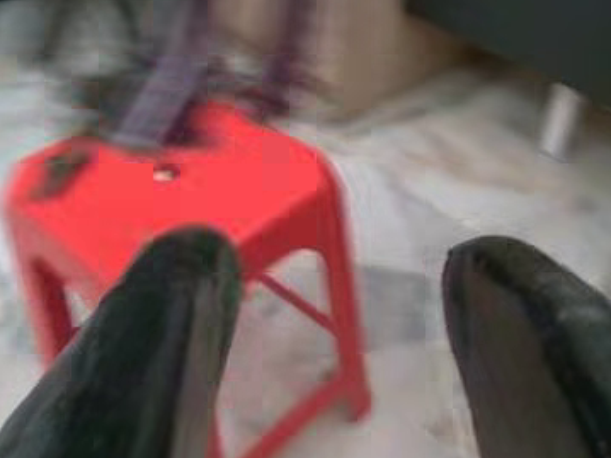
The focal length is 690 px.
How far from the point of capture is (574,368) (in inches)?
2.52

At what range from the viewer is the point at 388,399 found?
0.871m

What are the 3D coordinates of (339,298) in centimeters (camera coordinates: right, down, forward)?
(3.8, 7.9, 76.1)

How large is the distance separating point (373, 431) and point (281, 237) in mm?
349

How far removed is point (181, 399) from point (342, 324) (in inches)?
28.48

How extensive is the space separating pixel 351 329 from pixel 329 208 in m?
0.190

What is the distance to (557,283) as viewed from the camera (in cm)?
7.5

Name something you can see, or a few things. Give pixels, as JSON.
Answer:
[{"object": "red plastic stool", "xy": [189, 201]}]

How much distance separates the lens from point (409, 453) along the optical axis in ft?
2.726

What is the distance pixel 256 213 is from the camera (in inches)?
24.05

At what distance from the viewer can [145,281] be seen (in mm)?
77

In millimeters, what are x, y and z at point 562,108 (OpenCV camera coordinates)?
(470, -222, 1226)

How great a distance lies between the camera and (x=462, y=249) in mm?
97

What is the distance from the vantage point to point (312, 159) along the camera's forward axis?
661 mm
